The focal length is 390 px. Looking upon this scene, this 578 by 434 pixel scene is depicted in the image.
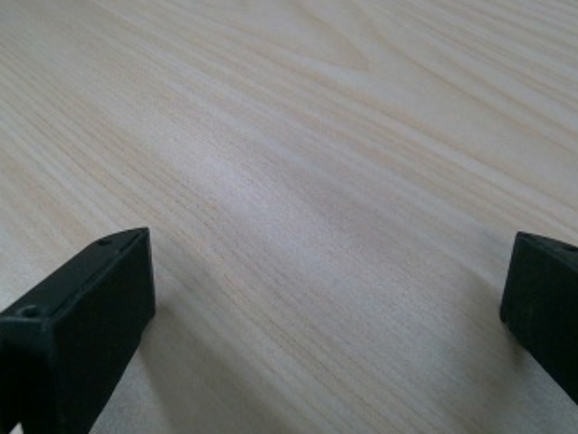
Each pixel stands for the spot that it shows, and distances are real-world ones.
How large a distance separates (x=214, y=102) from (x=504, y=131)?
96 mm

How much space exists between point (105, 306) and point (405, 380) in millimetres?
68

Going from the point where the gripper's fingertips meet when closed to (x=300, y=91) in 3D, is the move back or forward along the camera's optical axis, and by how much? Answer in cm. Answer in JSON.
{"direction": "forward", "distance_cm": 2.3}

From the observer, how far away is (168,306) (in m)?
0.10

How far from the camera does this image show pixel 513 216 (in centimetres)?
11.2

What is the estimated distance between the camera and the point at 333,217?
0.11 m

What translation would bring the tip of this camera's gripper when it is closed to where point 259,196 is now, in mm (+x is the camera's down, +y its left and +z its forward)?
(-13, 17, 3)

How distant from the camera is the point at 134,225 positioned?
4.39 inches

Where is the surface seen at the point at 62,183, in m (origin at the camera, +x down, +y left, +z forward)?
(-0.010, 0.069, 0.118)

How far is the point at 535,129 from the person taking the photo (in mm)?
127

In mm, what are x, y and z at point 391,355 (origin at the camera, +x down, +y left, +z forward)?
(33, -25, 94)

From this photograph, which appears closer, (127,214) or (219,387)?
(219,387)

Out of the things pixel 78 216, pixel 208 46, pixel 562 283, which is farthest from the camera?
pixel 208 46

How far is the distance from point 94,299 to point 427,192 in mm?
92

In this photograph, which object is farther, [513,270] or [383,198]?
[383,198]

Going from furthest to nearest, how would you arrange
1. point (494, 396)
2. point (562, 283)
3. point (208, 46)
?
point (208, 46), point (494, 396), point (562, 283)

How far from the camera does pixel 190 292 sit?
0.336 feet

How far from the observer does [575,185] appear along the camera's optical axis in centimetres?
11.7

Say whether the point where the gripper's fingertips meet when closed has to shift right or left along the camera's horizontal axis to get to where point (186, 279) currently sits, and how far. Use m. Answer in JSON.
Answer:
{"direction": "left", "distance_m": 0.036}

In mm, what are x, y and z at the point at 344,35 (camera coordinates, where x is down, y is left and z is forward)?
(-69, -21, 149)

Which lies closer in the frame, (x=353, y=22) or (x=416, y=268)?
(x=416, y=268)

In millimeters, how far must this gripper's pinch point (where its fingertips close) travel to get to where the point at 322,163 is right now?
24

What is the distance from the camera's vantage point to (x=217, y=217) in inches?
4.42

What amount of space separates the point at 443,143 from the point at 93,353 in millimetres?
111

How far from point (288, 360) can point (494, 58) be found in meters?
0.13

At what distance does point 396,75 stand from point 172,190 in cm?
8.7

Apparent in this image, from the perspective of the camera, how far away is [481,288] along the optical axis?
0.10m
